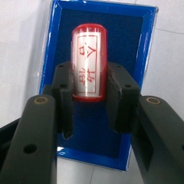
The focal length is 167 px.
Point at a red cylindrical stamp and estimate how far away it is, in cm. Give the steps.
Position in the image: (88, 61)
Edges: (88, 23), (88, 101)
Size in the image = 101 - 23 = 78 px
Real size: about 4.9 cm
Depth = focal length * real size / size in the image = 167 * 4.9 / 78 = 10.5 cm
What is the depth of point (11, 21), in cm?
15.8
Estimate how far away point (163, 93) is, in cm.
14.4
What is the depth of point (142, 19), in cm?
13.0
